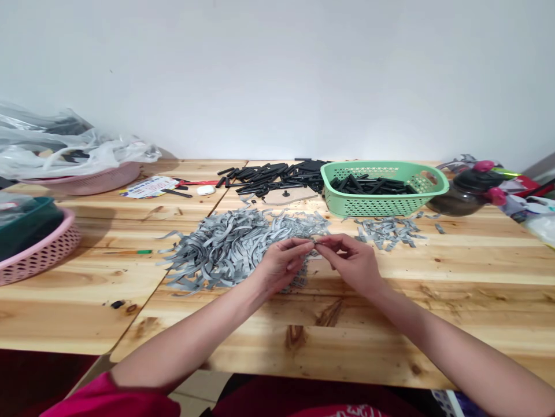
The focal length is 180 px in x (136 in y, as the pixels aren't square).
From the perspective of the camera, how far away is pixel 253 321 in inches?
11.46

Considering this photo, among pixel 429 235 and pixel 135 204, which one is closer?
pixel 429 235

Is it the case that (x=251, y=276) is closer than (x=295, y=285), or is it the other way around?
(x=251, y=276)

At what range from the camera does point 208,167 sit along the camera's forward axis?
76.0cm

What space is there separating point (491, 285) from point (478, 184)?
0.877ft

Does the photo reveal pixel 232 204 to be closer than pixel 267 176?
Yes

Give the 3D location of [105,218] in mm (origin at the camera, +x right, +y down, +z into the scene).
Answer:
(-466, 36, 551)

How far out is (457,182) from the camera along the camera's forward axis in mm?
380

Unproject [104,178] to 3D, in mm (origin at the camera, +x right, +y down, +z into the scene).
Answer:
(-537, -124, 627)

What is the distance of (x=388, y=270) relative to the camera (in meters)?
0.33

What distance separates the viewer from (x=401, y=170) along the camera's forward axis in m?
0.48

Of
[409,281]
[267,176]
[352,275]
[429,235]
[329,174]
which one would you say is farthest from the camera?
[267,176]

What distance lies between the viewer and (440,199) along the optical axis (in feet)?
1.41

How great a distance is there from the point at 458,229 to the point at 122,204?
93.0cm

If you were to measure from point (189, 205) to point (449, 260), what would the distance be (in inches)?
26.28

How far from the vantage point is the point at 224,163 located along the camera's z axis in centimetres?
78.5

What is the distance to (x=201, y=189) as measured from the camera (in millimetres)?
612

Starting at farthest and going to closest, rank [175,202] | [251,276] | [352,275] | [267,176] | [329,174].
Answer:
1. [267,176]
2. [175,202]
3. [329,174]
4. [251,276]
5. [352,275]

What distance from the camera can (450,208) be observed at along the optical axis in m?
0.42

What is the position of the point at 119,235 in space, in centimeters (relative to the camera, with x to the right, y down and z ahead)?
(-38.3, 8.6, 48.8)

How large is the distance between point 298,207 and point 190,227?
0.28 meters

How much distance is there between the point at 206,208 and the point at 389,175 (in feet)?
1.79

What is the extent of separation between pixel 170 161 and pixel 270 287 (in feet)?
2.79
